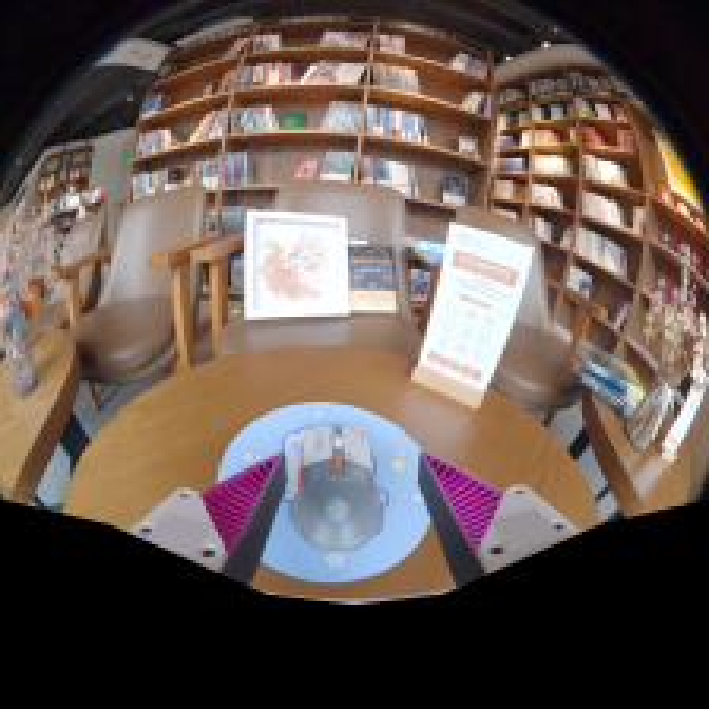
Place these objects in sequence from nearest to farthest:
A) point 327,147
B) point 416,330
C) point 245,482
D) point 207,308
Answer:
point 245,482
point 416,330
point 207,308
point 327,147

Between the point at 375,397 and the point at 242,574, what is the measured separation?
0.283m

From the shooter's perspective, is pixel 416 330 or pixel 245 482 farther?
pixel 416 330

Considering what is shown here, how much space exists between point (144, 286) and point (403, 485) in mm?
1035

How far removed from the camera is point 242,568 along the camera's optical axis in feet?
0.219

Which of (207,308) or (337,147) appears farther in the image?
(337,147)

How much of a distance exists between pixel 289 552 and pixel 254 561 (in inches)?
4.37

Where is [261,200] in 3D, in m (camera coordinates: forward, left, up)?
(1.637, 0.650, 1.058)

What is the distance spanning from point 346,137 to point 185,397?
1.734 meters

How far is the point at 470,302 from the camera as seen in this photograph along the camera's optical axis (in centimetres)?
30.6

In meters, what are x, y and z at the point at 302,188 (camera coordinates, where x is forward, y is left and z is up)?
(0.797, 0.175, 0.551)

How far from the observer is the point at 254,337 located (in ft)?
1.988

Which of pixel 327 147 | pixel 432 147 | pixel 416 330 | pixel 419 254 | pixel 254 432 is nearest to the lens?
pixel 254 432

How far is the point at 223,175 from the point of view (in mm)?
1319

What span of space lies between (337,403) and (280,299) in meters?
0.446

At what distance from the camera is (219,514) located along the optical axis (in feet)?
0.280

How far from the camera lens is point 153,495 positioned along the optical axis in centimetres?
17.2

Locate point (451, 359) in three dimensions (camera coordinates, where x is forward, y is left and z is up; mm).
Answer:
(349, -126, -8)

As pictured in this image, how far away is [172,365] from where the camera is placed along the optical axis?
25.94 inches

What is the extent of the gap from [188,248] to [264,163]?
4.717ft

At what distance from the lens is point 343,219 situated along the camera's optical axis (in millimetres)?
730

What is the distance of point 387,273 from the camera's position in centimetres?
80.9

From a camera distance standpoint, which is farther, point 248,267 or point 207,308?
point 207,308
